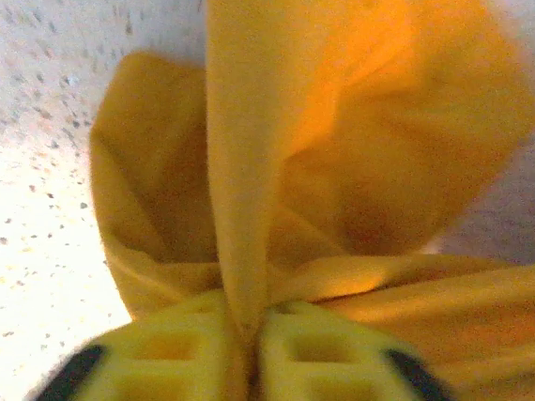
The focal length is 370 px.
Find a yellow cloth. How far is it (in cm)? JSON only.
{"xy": [369, 102], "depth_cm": 14.5}
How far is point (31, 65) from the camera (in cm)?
12.9
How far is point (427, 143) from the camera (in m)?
0.144
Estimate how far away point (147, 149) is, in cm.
13.8
